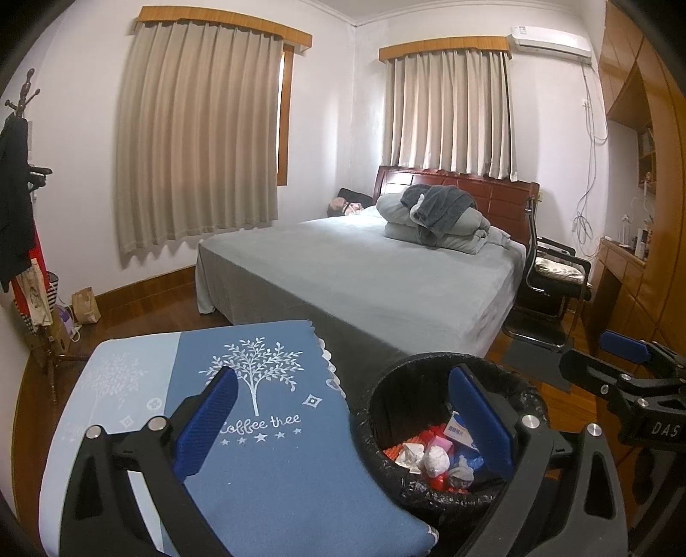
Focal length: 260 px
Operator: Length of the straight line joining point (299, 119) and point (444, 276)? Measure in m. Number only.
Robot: 2.34
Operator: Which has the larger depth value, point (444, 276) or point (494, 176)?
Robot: point (494, 176)
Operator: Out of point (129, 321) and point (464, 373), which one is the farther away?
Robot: point (129, 321)
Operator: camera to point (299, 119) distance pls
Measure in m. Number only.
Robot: 2.33
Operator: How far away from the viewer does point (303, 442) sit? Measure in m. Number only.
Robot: 0.33
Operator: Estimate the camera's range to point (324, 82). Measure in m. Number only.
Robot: 2.33
